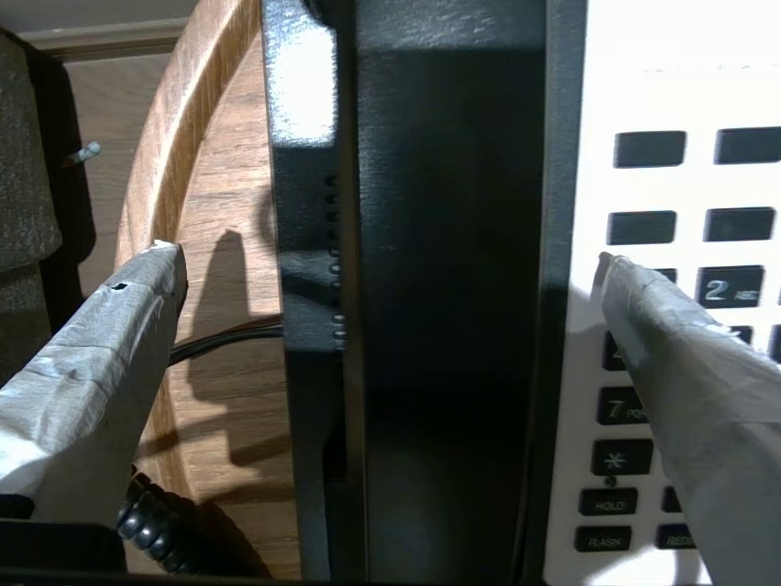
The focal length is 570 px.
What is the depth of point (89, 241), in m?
0.844
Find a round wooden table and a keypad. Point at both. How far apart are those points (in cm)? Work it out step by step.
Round wooden table: at (218, 235), depth: about 18.0 cm
Keypad: at (753, 226), depth: about 13.1 cm
Difference in the image plane: about 13.5 cm
Depth difference = 18.0 - 13.1 = 4.9 cm
Distance = sqrt(difference in the image plane^2 + depth difference^2) = sqrt(13.5^2 + 4.9^2) = 14.4 cm
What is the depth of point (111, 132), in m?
0.815
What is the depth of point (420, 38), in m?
0.108
